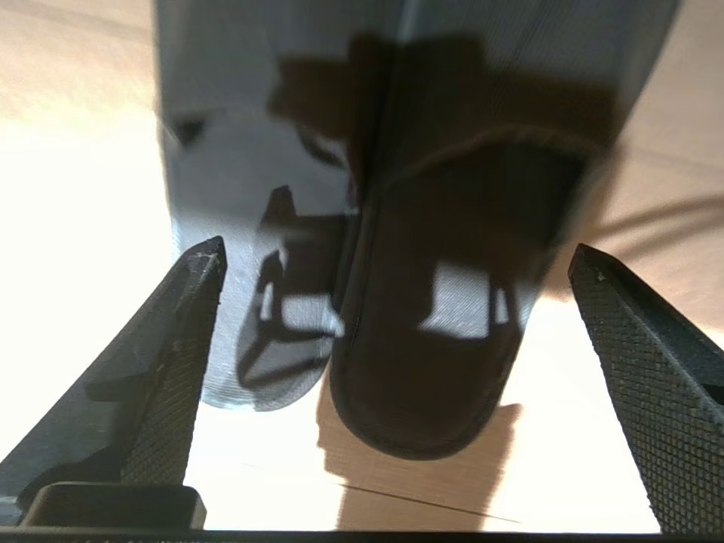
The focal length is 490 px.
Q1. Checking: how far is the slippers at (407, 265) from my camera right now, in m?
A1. 0.204 m

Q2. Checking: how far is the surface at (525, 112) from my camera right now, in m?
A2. 0.189 m

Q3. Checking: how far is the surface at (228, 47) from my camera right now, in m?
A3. 0.184 m

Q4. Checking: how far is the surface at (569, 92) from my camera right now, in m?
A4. 0.191 m

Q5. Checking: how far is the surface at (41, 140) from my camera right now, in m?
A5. 0.211 m

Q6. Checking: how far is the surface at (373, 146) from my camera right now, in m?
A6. 0.197 m

